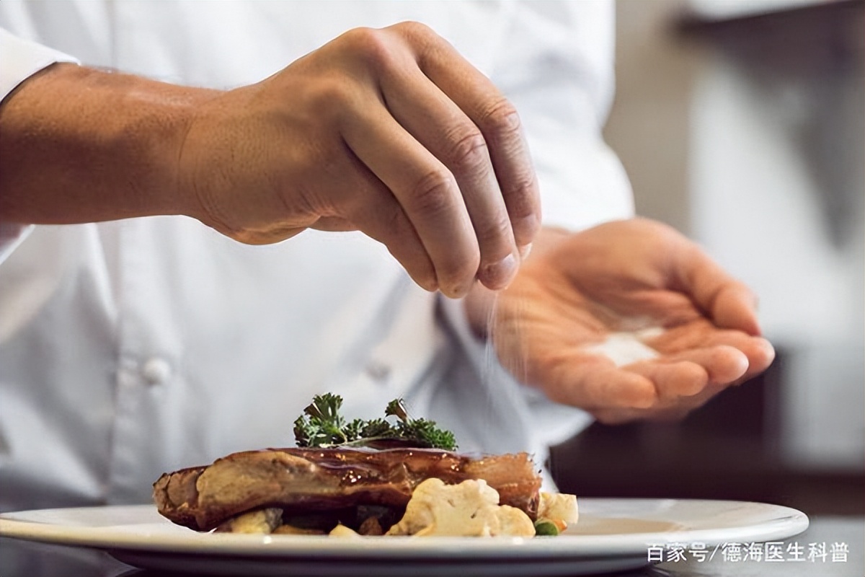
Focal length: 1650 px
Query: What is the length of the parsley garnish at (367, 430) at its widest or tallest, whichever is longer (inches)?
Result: It comes to about 2.4 inches.
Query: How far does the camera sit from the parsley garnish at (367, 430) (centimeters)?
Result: Roughly 62.2 centimeters from the viewpoint.
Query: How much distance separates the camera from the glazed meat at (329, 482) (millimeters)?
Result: About 576 millimeters from the camera.
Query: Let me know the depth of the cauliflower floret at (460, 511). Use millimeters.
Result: 562 millimeters, roughly.
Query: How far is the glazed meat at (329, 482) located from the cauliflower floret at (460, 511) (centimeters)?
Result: Around 4.8 centimeters, point to point.
